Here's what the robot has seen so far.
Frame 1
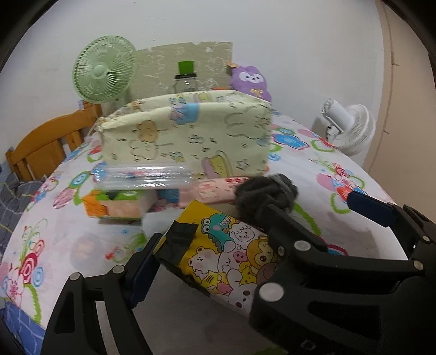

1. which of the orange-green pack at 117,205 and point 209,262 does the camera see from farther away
orange-green pack at 117,205
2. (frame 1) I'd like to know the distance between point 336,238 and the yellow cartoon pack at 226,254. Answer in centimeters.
12.8
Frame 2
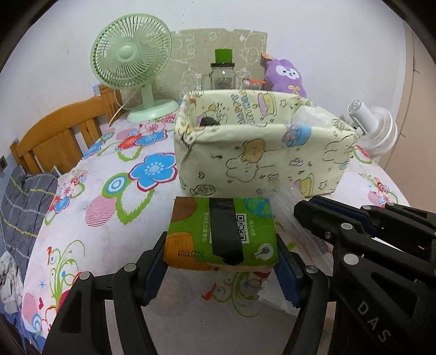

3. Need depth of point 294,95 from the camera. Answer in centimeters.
23.7
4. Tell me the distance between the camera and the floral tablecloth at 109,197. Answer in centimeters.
20.7
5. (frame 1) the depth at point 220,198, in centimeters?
17.5
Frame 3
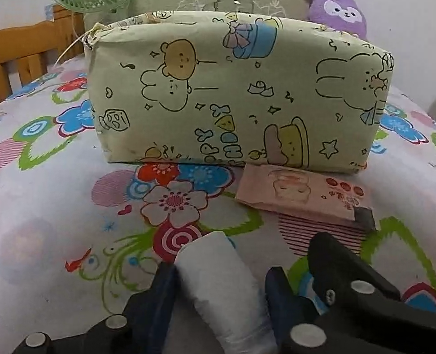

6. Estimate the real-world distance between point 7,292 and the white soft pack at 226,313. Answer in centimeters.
11.9
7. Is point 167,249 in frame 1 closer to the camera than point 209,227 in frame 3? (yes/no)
Yes
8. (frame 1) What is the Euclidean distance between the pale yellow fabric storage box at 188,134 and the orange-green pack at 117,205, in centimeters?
9.8
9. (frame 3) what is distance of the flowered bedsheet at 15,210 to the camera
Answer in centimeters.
15.6
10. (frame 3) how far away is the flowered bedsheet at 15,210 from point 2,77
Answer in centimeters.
77.6
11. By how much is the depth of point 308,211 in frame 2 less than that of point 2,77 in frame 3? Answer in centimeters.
52.1
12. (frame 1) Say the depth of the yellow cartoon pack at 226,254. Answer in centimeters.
8.8
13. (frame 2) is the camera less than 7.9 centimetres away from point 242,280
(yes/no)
No
